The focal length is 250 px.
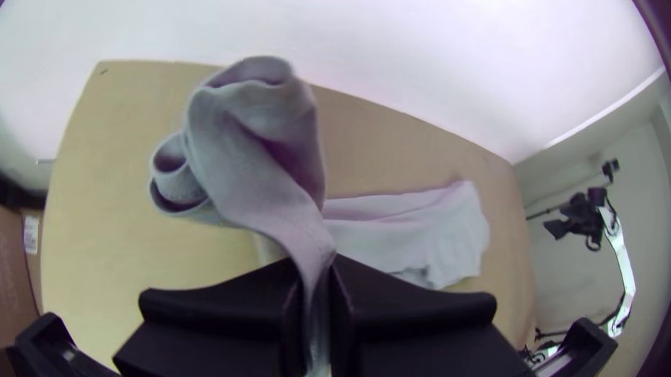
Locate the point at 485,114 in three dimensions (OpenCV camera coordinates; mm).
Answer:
(404, -197, 548)

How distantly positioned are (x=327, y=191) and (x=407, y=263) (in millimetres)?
156

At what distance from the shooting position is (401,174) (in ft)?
1.34

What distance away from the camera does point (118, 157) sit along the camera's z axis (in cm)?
19.7

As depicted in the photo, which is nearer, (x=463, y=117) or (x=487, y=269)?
(x=487, y=269)

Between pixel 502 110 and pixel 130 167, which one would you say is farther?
pixel 502 110

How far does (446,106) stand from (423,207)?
270mm

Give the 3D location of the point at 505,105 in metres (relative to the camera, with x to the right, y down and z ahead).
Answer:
(0.456, -0.220, 0.516)

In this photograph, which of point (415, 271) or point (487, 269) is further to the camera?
point (487, 269)

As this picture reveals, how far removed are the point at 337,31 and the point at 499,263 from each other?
62.8cm

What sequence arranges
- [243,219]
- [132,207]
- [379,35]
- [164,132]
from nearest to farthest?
[243,219] < [132,207] < [164,132] < [379,35]

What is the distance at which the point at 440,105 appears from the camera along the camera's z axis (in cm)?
49.7

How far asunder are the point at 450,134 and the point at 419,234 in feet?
1.08

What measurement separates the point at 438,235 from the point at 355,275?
364mm

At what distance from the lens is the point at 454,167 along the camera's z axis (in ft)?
1.69

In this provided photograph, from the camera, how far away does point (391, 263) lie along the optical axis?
32.2 cm

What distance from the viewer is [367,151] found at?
1.266 ft

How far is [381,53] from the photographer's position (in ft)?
1.16

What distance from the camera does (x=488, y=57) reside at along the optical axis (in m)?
0.36

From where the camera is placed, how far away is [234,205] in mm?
88

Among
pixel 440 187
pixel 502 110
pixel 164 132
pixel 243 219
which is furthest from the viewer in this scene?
pixel 502 110

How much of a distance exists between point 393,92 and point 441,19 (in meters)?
0.18

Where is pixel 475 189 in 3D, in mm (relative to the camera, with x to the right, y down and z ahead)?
(350, 2, 543)
